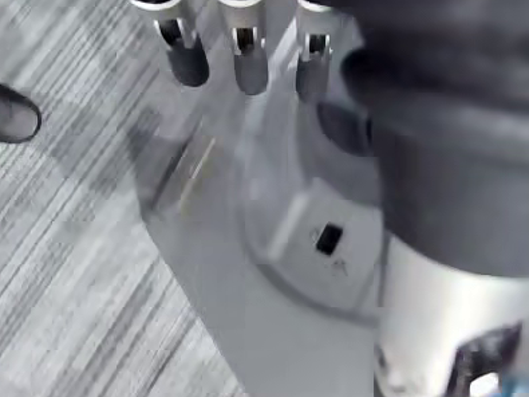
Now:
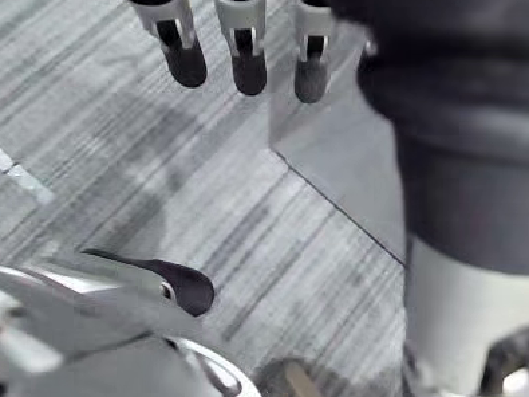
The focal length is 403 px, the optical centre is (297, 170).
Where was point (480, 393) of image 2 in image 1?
on the gripper
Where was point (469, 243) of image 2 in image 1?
on the gripper
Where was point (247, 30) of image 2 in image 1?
on the gripper
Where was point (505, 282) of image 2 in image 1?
on the gripper
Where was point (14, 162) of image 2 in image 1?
out of view
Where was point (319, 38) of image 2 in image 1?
on the gripper
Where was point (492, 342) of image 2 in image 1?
on the gripper
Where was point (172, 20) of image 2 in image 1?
on the gripper
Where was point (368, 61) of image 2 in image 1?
on the gripper
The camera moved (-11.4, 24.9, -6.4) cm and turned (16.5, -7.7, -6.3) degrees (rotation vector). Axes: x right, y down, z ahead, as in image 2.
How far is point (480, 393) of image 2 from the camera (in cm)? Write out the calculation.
In image 1: it moves with the camera, so can't triangulate
Depth: about 10.5 cm
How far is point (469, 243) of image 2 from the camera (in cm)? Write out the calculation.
In image 1: it moves with the camera, so can't triangulate
Depth: about 6.6 cm
